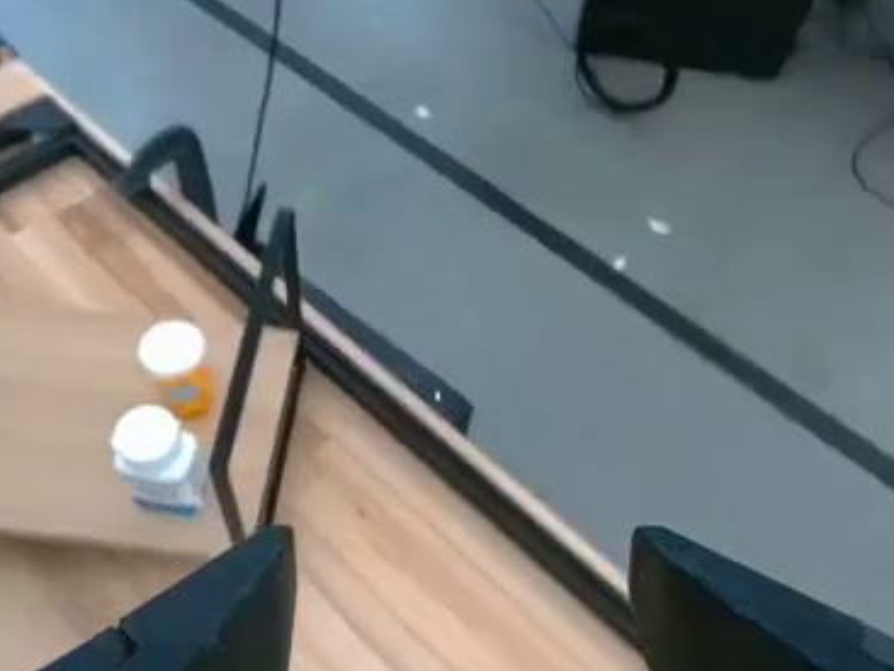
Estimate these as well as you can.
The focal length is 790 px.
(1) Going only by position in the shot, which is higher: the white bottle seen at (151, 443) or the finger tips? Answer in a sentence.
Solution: In the shot, the white bottle seen at (151, 443) appears higher than the finger tips.
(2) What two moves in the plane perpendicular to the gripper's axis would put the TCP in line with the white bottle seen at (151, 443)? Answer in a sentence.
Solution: In the tool frame, pointing the fingers straight at the white bottle seen at (151, 443) calls for a shift of 0.162 meters to the left and 0.130 meters down.
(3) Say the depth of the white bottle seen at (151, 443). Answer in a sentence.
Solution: From the lens, the white bottle seen at (151, 443) is about 0.488 meters away.
